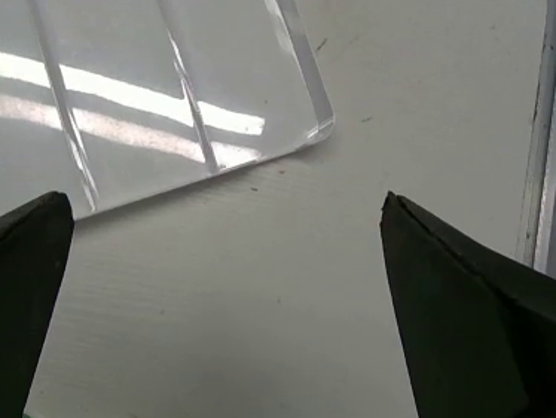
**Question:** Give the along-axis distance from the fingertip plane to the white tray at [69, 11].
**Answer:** About 23.0 cm.

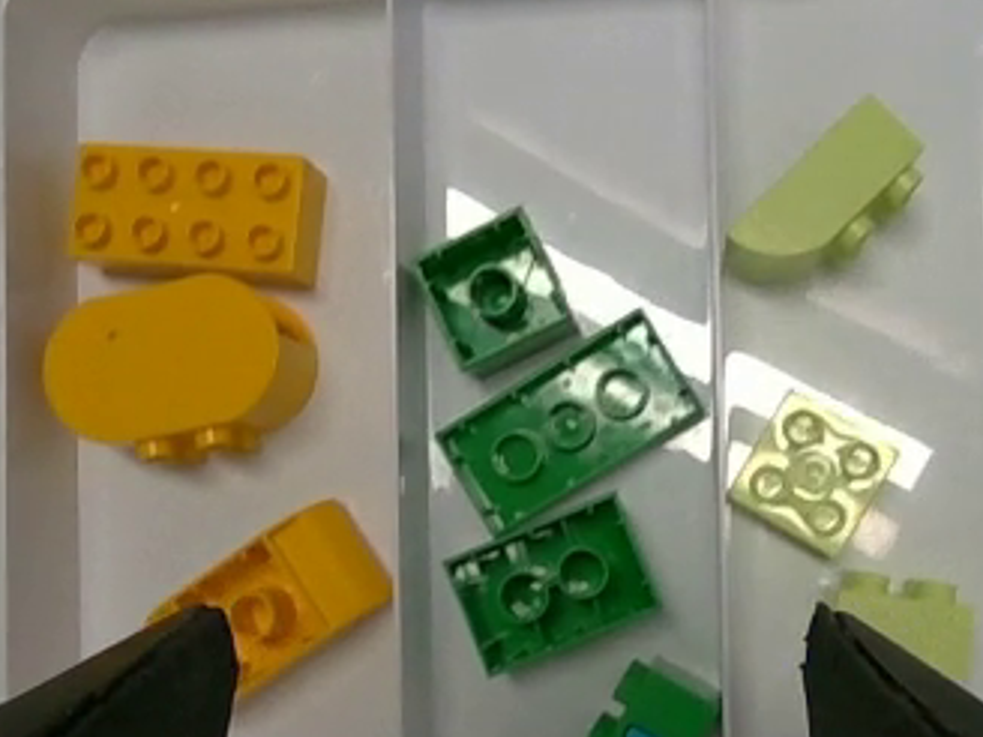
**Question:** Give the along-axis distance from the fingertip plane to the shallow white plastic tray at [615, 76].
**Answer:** About 20.9 cm.

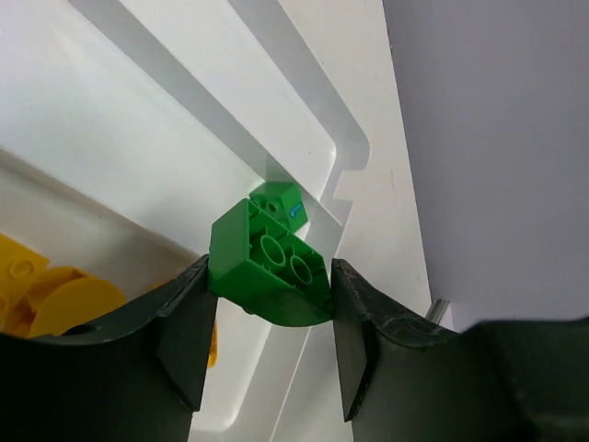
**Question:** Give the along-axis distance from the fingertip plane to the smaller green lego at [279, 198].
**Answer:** About 8.8 cm.

